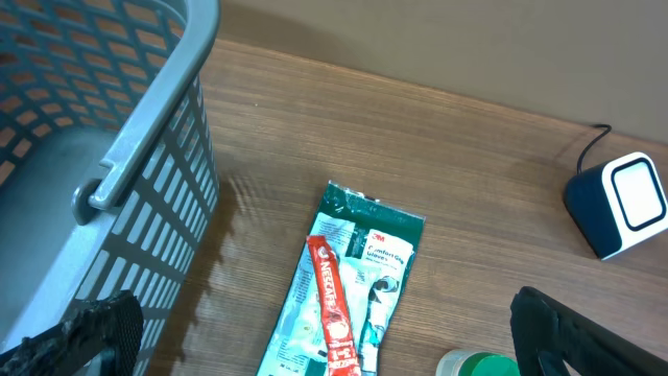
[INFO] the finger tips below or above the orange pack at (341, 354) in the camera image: above
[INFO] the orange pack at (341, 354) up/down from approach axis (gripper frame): down 233 mm
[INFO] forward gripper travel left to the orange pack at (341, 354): 165 mm
